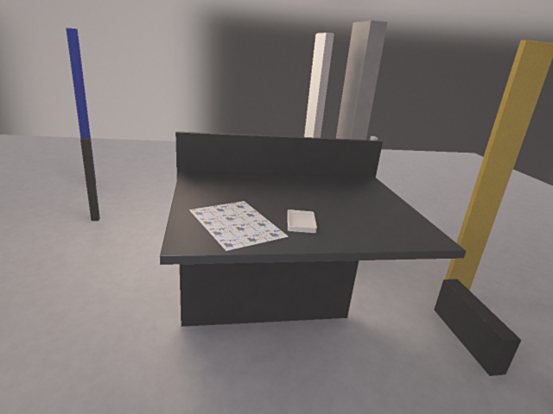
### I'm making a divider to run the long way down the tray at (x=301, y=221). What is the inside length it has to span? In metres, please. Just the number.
0.122

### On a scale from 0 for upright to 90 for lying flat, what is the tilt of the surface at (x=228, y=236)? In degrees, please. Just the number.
90

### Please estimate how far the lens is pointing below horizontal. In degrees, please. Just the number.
23

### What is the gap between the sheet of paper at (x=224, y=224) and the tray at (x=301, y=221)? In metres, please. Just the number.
0.023

